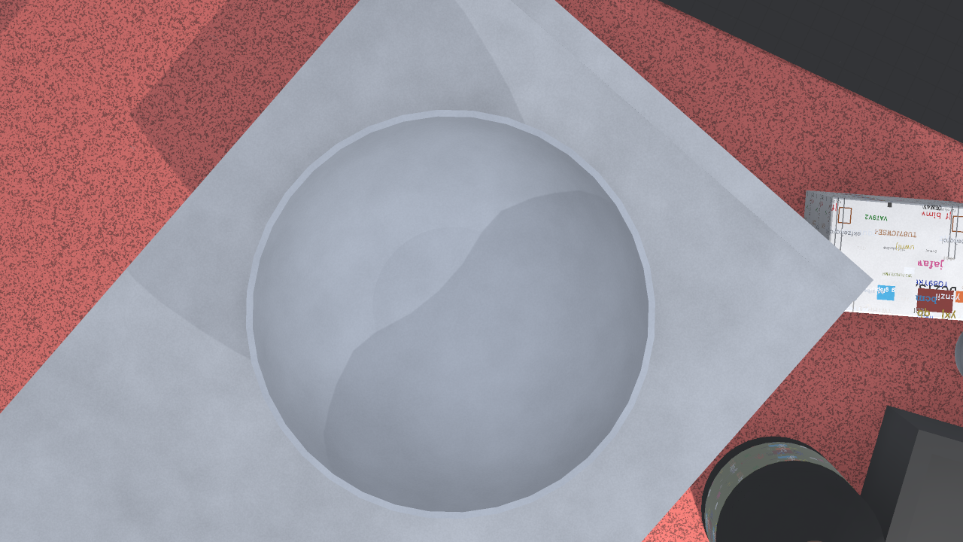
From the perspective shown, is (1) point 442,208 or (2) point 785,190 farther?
(2) point 785,190

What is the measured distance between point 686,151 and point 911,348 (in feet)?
1.786

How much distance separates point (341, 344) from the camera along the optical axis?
1.701 metres

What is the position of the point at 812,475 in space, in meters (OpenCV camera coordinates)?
(0.180, 0.111, 1.985)

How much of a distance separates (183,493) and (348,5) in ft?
1.846

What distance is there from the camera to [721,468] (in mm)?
2182

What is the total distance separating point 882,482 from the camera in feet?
7.011

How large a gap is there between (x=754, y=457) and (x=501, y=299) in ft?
1.484

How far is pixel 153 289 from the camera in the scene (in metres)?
1.711

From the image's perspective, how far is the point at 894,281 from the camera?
80.05 inches

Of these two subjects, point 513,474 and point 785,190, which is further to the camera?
point 785,190

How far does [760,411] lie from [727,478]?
107 millimetres

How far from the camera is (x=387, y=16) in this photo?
5.594ft

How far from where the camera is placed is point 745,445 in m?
2.201

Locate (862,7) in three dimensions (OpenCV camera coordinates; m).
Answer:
(0.311, -0.215, 2.978)

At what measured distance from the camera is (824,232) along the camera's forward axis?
206.3cm

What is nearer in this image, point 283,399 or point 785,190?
point 283,399
